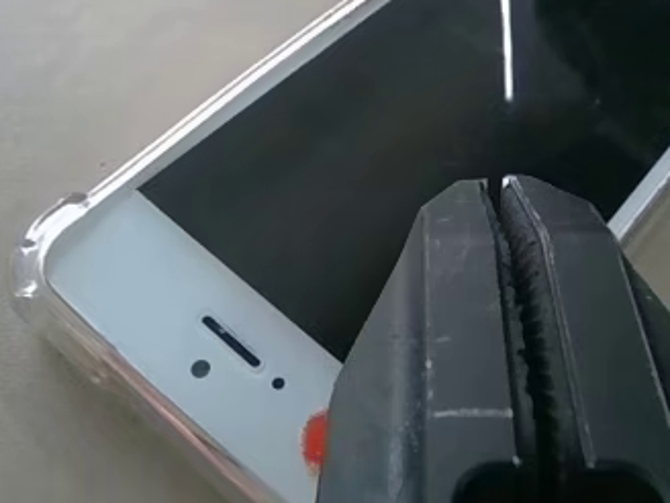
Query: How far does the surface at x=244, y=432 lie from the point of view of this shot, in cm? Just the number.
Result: 10.0
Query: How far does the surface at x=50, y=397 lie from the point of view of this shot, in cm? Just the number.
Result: 11.7
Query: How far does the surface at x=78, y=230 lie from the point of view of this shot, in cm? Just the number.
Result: 11.4
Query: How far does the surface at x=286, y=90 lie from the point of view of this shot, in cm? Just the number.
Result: 12.6
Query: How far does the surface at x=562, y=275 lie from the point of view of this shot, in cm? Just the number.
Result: 6.9
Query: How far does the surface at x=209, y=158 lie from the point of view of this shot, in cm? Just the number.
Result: 12.0
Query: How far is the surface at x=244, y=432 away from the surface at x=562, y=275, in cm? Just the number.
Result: 4.8
